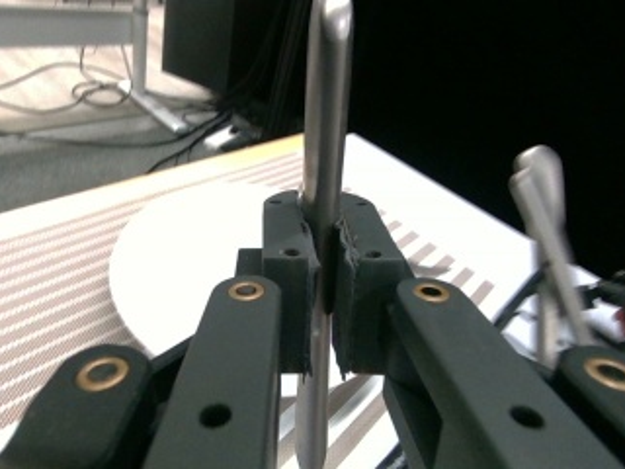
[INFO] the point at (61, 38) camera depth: 64 inches.
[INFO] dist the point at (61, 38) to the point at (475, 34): 61 inches.
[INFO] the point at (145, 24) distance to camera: 72 inches.
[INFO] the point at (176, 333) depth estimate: 10 inches.
